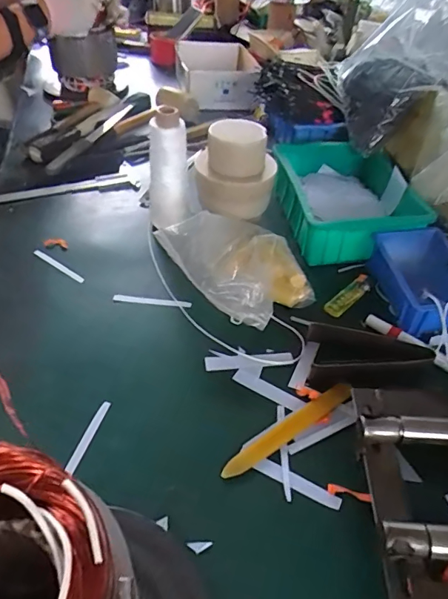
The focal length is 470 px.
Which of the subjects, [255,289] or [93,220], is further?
[93,220]

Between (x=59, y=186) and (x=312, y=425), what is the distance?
0.573 metres

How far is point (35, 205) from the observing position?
72.7 cm

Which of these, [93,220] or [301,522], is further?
[93,220]

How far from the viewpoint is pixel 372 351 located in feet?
1.652

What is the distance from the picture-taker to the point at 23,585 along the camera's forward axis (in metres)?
0.331

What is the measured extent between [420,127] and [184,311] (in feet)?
1.516

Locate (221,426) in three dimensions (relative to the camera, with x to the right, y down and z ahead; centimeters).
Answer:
(-0.3, 12.4, 45.6)

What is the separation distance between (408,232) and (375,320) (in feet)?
0.451

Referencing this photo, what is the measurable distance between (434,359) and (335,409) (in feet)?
0.397

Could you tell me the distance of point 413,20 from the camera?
0.612 metres

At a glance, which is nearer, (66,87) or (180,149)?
(180,149)

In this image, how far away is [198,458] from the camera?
0.432 metres

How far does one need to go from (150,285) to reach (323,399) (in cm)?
27.2

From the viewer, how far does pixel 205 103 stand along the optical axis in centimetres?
102.7

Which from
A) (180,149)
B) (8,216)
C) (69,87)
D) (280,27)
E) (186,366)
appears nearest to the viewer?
(186,366)

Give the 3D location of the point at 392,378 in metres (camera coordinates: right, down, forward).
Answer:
(0.184, 0.086, 0.510)

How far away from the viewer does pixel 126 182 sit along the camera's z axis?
774 millimetres

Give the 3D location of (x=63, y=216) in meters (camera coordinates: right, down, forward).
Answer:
(-0.248, -0.128, 0.719)

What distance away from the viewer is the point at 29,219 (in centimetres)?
70.5

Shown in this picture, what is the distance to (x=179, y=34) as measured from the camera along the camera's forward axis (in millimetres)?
1234

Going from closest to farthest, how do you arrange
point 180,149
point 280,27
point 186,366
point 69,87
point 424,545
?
1. point 424,545
2. point 186,366
3. point 180,149
4. point 69,87
5. point 280,27

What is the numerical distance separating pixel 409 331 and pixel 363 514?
8.76 inches
